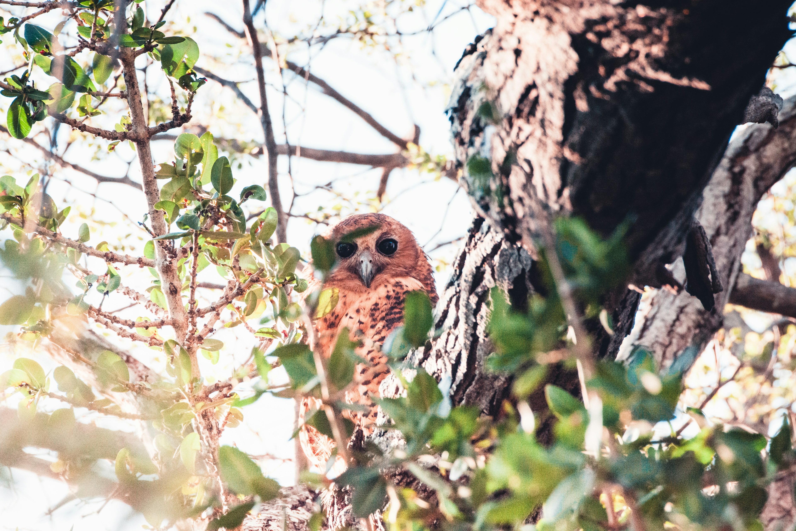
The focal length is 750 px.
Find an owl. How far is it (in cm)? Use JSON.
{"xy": [365, 311], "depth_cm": 116.1}
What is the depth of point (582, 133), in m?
0.583
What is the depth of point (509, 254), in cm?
66.5
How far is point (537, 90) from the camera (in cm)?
59.3
